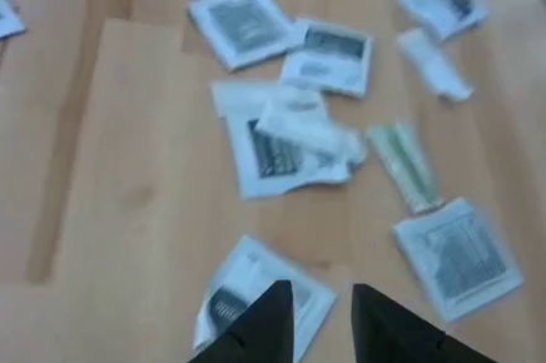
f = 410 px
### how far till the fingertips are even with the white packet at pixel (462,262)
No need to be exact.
approx. 9 centimetres

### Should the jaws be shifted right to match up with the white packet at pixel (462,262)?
yes

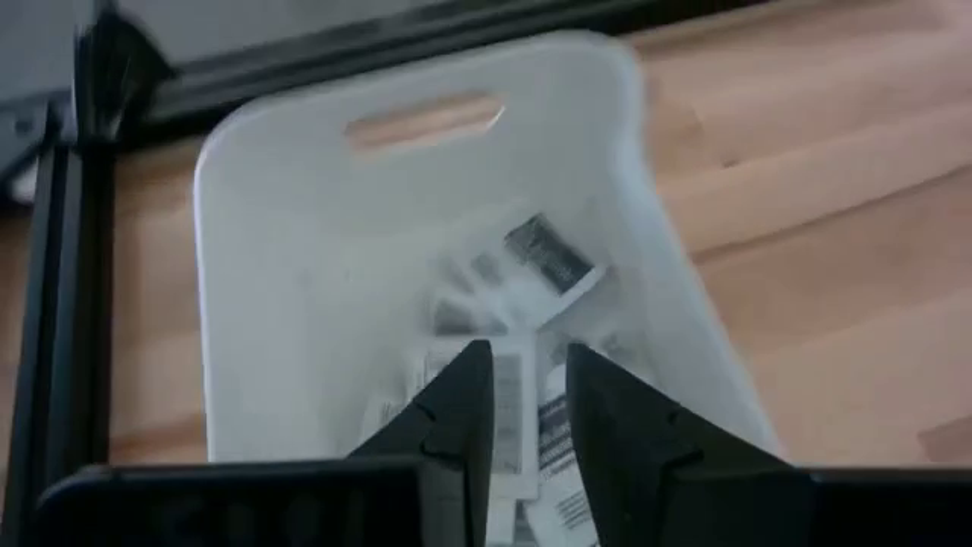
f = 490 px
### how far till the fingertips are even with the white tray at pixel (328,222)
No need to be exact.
approx. 9 centimetres

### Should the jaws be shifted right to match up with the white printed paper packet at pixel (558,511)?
yes

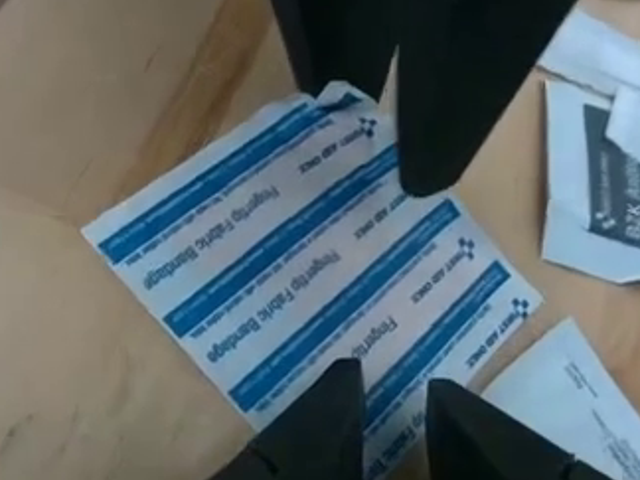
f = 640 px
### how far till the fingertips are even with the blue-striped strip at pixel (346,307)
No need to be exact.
approx. 1 centimetre

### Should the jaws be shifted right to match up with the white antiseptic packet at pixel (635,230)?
yes

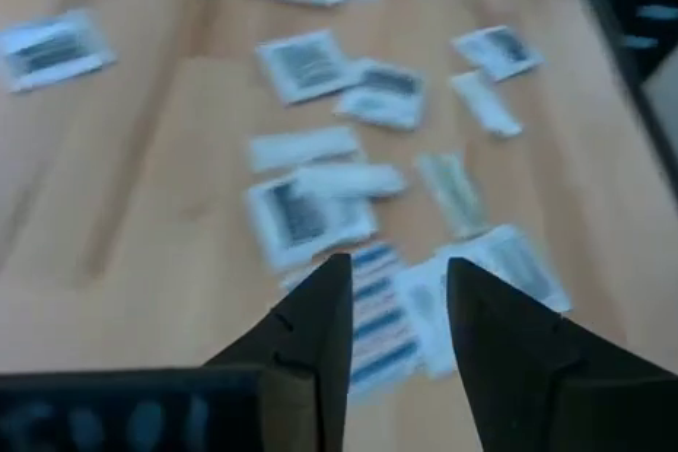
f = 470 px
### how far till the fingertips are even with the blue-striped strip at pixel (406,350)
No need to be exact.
approx. 8 centimetres

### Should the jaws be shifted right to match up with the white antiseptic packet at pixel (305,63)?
no

